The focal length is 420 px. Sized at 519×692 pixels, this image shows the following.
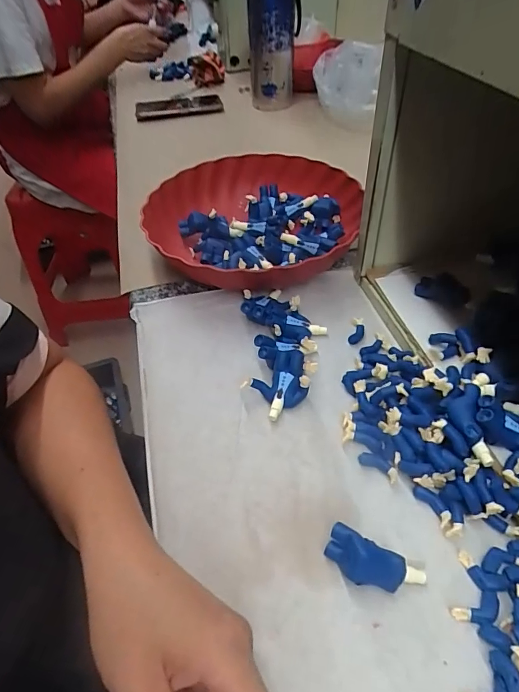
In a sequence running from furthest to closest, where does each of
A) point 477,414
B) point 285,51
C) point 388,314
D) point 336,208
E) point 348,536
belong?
point 285,51, point 336,208, point 388,314, point 477,414, point 348,536

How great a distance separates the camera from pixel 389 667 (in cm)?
22.6

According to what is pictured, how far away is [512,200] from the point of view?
0.375 m

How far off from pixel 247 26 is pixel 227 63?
0.240m

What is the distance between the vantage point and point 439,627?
238mm

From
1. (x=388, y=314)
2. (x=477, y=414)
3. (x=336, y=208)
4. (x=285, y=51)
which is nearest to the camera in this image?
(x=477, y=414)

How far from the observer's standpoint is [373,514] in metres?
0.281

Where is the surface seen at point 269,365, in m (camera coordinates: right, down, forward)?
(0.009, 0.018, 0.374)

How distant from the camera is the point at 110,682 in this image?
0.567ft

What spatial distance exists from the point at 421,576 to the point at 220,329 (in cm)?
25.9

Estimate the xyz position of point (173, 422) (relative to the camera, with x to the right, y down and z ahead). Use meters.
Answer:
(-0.069, 0.061, 0.338)

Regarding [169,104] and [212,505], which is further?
[169,104]

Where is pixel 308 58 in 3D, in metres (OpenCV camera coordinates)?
(0.104, -0.605, 0.890)

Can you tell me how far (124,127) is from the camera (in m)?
0.951

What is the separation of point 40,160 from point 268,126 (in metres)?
0.547

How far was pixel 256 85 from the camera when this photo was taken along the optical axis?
81.8cm

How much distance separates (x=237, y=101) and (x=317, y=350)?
749 millimetres

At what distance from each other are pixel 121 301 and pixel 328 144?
0.858m

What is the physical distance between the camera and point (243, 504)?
292 mm

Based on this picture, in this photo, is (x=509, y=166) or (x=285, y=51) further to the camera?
(x=285, y=51)

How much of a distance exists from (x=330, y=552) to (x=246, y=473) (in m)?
0.078

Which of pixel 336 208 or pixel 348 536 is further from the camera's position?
pixel 336 208

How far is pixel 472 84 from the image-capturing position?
0.249 metres
